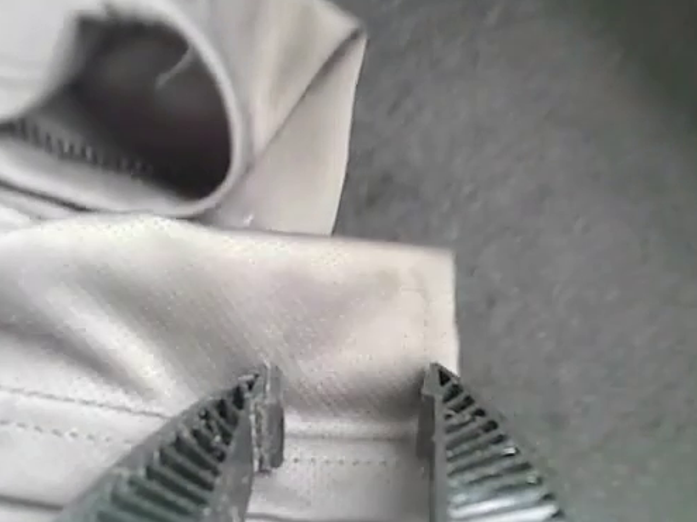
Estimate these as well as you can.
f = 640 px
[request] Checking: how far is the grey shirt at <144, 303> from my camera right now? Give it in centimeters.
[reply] About 12.8 cm from the camera.
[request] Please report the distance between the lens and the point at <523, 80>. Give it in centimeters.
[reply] I'd estimate 19.3 cm.
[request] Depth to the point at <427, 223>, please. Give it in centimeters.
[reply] Somewhere near 17.8 cm.
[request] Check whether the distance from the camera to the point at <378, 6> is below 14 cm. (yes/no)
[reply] No.
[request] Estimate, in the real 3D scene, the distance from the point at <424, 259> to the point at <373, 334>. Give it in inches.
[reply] approx 0.8 in
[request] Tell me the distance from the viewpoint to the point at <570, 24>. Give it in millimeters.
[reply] 199 mm or so.
